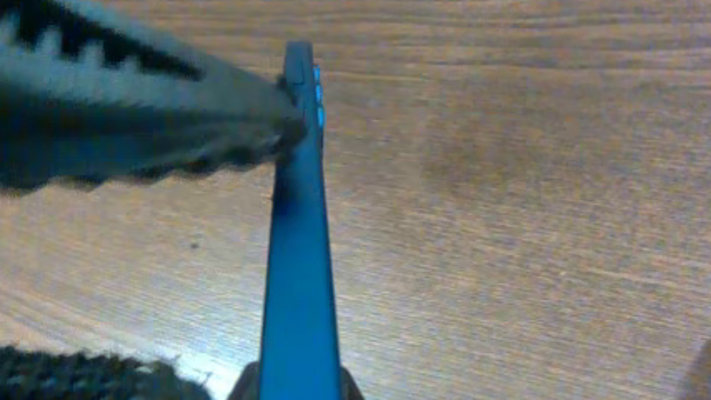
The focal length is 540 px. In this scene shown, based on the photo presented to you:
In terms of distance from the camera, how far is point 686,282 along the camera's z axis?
17.6 cm

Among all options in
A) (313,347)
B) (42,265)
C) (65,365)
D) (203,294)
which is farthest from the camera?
(42,265)

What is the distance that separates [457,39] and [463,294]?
0.321 ft

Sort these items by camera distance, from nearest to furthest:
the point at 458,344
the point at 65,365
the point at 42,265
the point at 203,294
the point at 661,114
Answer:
the point at 65,365 → the point at 661,114 → the point at 458,344 → the point at 203,294 → the point at 42,265

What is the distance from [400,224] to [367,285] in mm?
29

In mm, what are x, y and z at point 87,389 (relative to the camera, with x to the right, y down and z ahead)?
(-58, 41, 113)

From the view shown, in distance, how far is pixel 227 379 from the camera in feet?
0.823

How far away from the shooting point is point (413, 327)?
21.4 cm

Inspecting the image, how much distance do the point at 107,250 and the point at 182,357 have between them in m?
0.079

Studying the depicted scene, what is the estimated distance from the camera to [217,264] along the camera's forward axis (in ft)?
0.846

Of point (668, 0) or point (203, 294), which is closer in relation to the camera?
point (668, 0)

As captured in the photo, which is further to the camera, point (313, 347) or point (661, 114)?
point (661, 114)

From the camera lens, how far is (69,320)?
30.5cm

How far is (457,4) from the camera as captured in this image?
214 mm

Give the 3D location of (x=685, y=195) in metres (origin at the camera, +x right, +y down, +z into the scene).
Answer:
(0.103, -0.001, 0.178)

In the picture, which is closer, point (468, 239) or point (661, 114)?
point (661, 114)

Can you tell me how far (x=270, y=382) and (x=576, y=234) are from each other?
149 millimetres

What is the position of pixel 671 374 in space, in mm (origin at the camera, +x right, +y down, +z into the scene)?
(98, 54, 177)

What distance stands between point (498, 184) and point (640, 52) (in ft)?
0.205

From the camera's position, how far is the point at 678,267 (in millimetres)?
178

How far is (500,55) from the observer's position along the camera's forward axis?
206mm

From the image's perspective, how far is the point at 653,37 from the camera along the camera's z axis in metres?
0.184

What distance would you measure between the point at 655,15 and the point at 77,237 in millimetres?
301
